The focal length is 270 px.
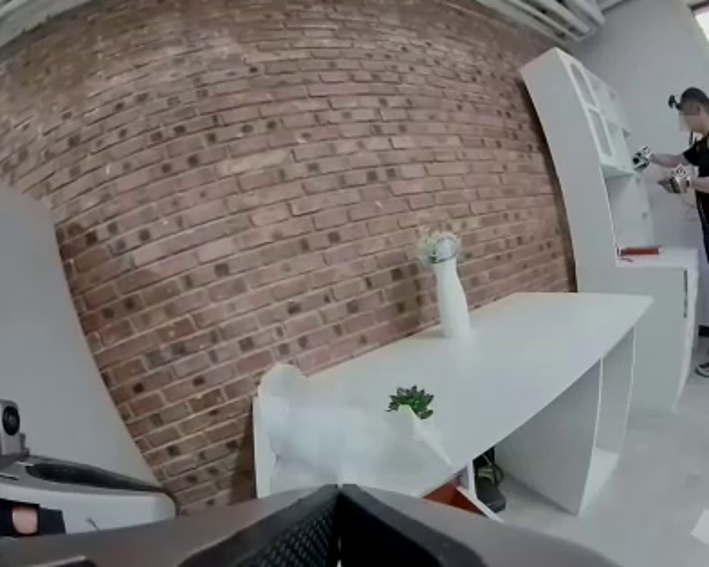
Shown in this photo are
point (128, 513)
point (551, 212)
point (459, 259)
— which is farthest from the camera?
point (551, 212)

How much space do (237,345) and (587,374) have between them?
1054 mm

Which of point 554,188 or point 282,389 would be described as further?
point 554,188

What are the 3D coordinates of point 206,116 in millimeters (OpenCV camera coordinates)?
(-463, -568, 799)

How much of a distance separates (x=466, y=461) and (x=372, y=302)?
673 mm

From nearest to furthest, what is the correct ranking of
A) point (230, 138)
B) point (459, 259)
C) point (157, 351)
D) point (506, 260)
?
1. point (157, 351)
2. point (230, 138)
3. point (459, 259)
4. point (506, 260)

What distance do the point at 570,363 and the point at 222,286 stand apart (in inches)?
35.99

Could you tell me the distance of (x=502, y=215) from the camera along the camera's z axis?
1.238 meters

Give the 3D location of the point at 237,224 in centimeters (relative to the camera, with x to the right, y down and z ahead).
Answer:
(-35.3, -19.0, 81.1)

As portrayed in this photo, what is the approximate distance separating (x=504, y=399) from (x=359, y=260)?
2.111 ft

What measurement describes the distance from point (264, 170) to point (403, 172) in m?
0.505

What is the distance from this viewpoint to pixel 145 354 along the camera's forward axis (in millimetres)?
674

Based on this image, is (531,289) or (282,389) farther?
(531,289)

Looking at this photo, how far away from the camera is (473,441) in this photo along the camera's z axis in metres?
0.342

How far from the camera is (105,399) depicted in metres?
0.535

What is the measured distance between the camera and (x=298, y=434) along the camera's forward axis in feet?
0.372

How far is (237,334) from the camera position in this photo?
78.0cm

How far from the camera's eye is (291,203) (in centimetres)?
87.9

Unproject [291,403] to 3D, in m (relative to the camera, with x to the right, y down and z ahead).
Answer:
(-0.031, 0.057, 0.121)

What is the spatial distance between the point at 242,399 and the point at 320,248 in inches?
21.64

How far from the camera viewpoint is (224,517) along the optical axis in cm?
5.6

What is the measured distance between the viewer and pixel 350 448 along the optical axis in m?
0.107

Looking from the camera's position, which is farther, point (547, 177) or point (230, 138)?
point (547, 177)
